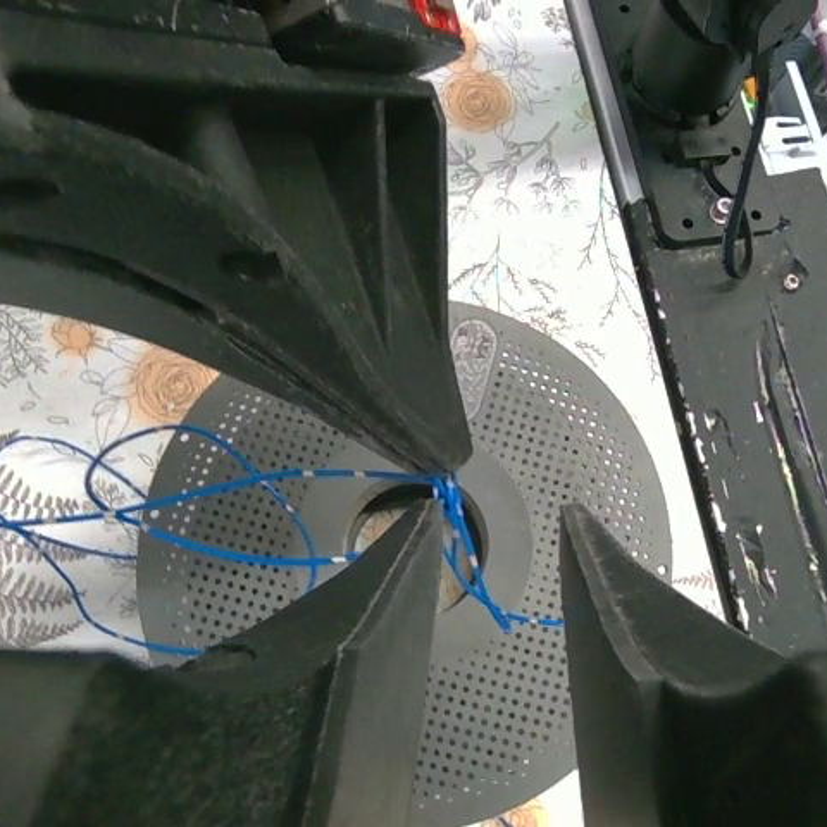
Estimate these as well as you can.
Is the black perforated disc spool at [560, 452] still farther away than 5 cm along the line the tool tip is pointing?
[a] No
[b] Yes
b
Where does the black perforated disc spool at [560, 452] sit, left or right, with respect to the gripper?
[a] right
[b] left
a
